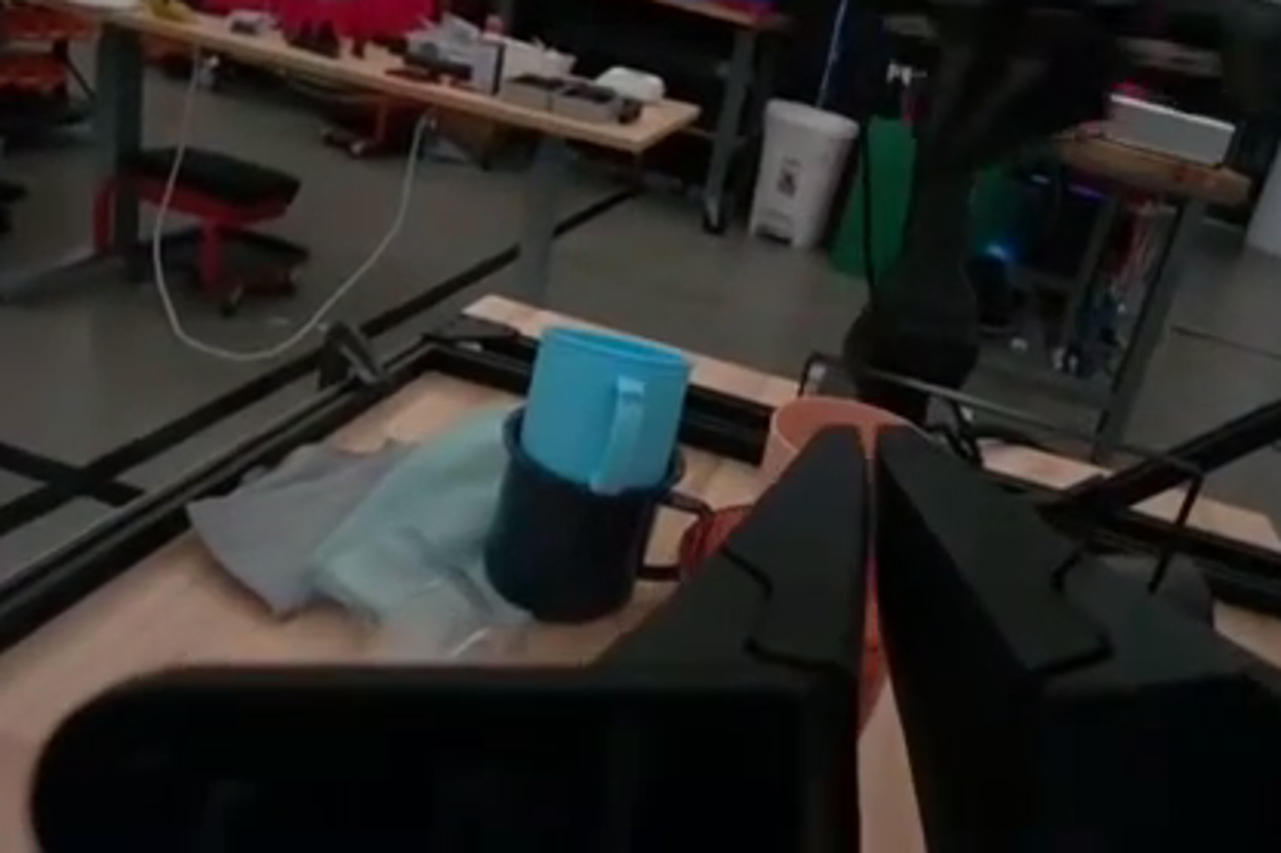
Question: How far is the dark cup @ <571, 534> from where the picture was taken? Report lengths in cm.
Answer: 52.7 centimetres.

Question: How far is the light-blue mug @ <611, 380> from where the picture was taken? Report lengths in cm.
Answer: 51.2 centimetres.

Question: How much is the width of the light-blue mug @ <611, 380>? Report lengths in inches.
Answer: I'd estimate 3.2 inches.

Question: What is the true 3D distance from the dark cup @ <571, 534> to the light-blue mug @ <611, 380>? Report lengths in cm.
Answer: Estimated: 8.7 centimetres.

